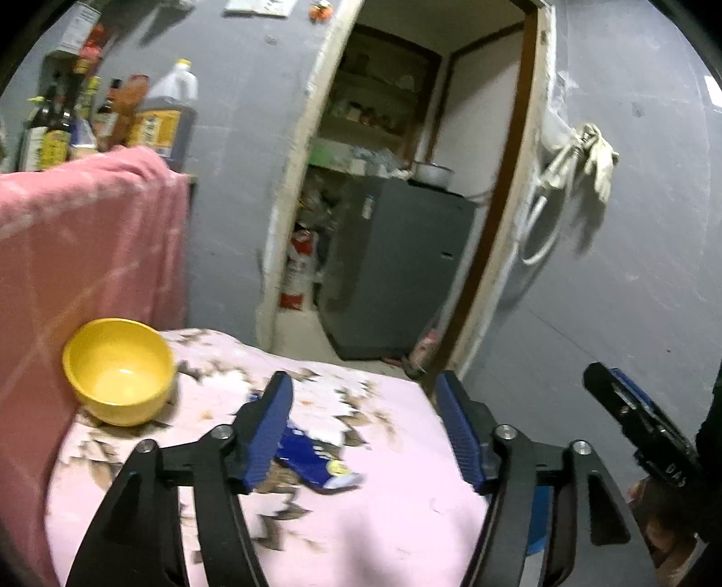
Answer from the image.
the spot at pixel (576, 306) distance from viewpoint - 677 mm
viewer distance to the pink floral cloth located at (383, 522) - 197 mm
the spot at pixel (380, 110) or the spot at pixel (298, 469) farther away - the spot at pixel (380, 110)
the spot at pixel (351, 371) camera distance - 415 mm
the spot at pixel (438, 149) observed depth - 1638 mm
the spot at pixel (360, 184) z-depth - 1247 mm
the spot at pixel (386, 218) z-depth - 1083 mm
